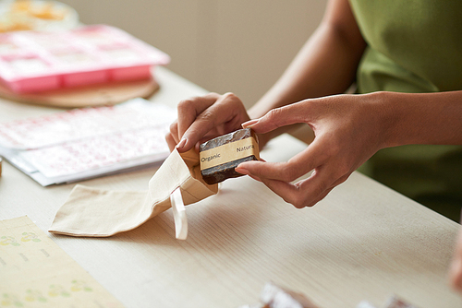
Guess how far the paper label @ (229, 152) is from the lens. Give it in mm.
634
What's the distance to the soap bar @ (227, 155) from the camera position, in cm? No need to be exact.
63
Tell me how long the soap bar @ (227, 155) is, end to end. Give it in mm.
62
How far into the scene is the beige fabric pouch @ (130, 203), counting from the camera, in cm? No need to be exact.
69
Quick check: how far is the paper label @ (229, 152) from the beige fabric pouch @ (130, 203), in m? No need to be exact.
0.12
